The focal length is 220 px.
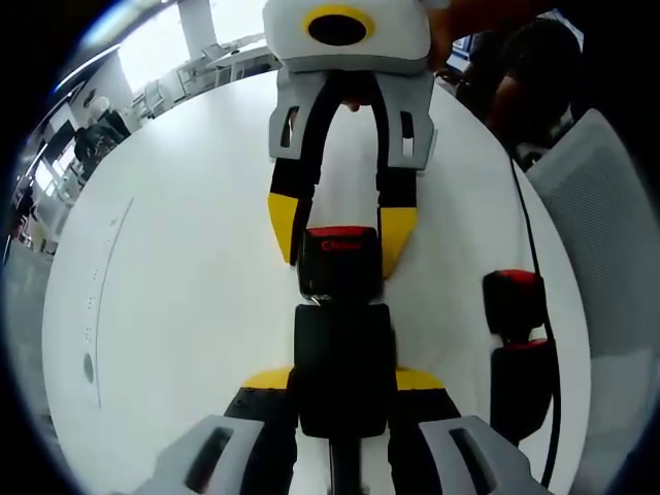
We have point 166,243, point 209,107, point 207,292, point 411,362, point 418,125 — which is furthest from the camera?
point 209,107

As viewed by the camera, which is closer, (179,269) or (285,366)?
(285,366)

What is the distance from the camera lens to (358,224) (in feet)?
0.545

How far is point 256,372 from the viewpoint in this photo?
0.403 ft

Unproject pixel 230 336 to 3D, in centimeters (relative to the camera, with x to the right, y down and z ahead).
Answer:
(-7.6, 5.1, 13.3)

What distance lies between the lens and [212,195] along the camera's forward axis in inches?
7.37

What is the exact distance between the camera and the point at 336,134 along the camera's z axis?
218 mm

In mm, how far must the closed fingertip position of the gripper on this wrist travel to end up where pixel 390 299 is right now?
52

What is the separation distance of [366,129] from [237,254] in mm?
198

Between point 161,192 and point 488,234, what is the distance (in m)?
0.368

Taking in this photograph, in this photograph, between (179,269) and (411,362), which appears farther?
(179,269)

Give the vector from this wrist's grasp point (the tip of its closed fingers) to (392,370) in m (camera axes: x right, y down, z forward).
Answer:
(0.022, -0.007, -0.022)

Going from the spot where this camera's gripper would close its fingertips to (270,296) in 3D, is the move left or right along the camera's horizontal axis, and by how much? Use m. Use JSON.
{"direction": "left", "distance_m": 0.051}

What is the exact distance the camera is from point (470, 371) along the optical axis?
0.118 m

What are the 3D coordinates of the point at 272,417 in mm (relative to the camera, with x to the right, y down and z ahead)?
(-24, 55, 61)

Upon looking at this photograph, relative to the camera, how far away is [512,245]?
0.156 metres

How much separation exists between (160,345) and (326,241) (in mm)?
164

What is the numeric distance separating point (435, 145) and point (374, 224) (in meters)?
0.143

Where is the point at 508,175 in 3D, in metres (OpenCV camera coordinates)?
(0.211, -0.109, 0.196)

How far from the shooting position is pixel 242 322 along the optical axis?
137 millimetres

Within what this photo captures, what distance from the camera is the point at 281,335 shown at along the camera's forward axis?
0.437 ft

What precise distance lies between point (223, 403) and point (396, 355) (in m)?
0.124

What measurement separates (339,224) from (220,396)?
0.516 ft

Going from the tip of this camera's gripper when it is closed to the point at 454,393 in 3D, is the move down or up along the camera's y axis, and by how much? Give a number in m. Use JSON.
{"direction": "down", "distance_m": 0.029}

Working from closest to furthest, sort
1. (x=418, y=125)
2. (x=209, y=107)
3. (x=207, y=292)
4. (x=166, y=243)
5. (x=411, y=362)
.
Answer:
(x=418, y=125), (x=411, y=362), (x=207, y=292), (x=166, y=243), (x=209, y=107)

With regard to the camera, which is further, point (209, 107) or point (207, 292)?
point (209, 107)

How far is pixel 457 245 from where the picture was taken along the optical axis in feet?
0.515
